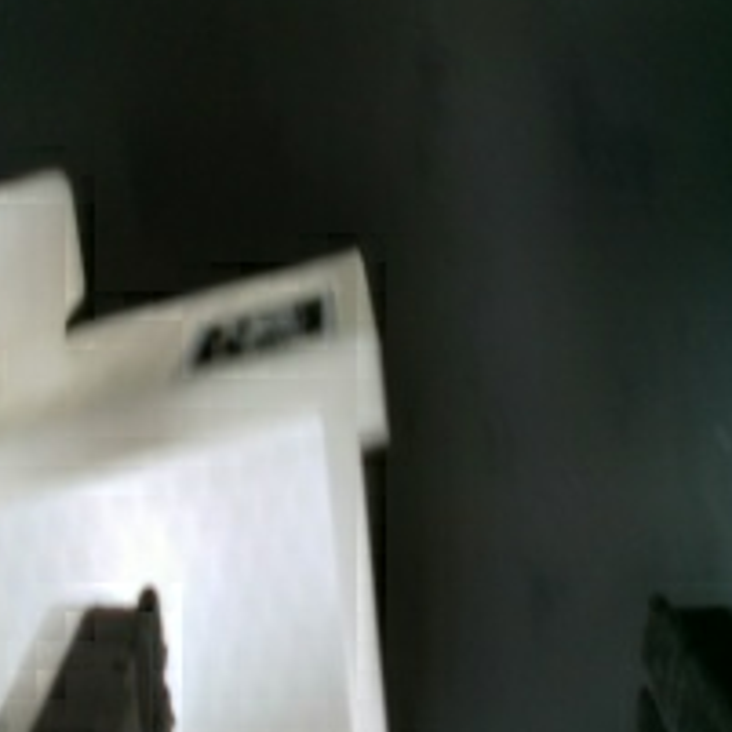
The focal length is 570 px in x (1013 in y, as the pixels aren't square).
Can you tell how far the spot near (16, 264) is from the camera? [inches]
Answer: roughly 3.3 inches
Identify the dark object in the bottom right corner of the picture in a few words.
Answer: a gripper finger
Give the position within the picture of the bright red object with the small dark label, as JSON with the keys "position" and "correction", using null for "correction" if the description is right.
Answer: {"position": "left side", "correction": "The object with the small dark label is white, not bright red."}
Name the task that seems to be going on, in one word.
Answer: Reaching
